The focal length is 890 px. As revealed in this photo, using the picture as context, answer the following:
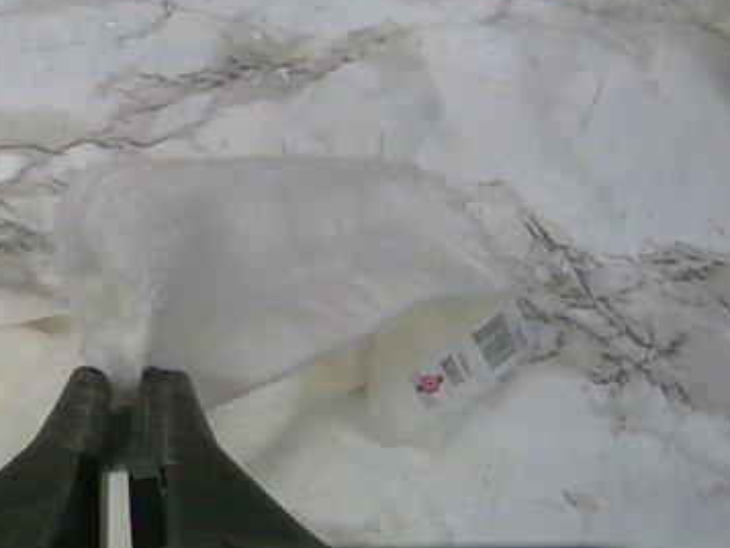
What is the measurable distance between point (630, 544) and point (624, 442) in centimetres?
3.9

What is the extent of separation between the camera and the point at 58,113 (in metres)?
0.369

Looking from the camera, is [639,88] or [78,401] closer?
[78,401]

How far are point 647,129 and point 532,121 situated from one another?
0.042m

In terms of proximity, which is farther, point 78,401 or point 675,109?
point 675,109

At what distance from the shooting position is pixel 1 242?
367mm

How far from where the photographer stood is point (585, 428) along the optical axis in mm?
370

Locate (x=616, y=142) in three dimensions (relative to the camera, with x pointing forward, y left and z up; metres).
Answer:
(0.372, -0.095, 0.051)

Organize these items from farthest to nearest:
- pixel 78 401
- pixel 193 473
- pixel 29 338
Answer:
pixel 29 338 > pixel 78 401 > pixel 193 473

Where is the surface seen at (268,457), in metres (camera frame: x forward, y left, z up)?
(0.367, 0.040, -0.076)

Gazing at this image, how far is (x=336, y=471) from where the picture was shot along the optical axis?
368 mm

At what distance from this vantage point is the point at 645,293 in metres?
0.371

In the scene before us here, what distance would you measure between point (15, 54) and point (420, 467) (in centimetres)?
24.7

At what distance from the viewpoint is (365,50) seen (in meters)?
0.371

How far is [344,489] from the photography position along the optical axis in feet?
1.208

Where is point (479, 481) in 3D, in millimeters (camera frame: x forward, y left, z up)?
(369, -43, -83)

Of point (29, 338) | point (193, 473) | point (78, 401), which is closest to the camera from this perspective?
point (193, 473)

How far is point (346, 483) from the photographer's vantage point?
36.8 cm

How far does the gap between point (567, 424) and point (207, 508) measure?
302mm

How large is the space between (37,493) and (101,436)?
22 mm

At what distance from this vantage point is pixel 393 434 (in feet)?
1.166
